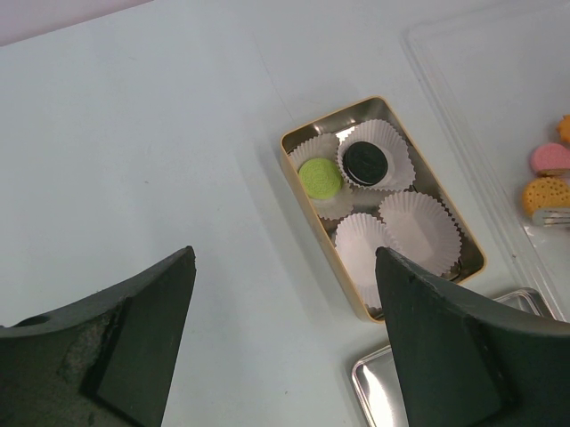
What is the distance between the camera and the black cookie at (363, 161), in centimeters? Depth: 34.8 cm.
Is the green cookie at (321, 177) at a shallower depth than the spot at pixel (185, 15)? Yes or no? yes
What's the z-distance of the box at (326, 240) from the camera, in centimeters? 31.3 cm or so.
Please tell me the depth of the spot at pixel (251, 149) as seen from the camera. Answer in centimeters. It's roughly 37.6 cm from the lens.
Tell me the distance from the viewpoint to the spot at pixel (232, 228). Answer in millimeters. Maybe 351 mm.
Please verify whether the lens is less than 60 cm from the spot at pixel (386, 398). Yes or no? yes
